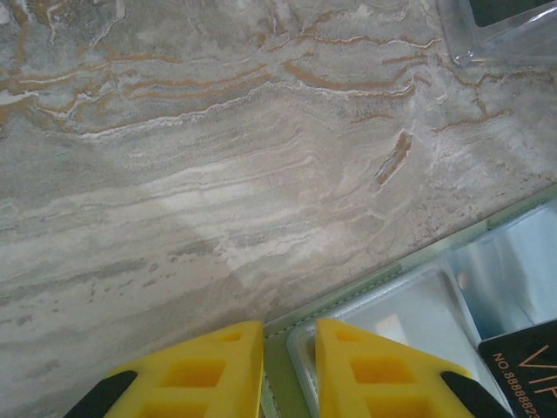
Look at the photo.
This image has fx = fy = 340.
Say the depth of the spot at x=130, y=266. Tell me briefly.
Close to 3.5 inches.
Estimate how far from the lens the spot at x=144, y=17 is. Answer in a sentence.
I'd say 3.8 inches.
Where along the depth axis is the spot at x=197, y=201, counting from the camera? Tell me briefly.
Depth: 3.8 inches.
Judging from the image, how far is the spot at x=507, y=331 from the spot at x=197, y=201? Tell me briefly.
About 4.8 inches apart.
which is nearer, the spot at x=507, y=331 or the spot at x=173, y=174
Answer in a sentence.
The spot at x=173, y=174 is closer to the camera.
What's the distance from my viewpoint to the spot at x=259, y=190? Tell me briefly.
About 4.1 inches.
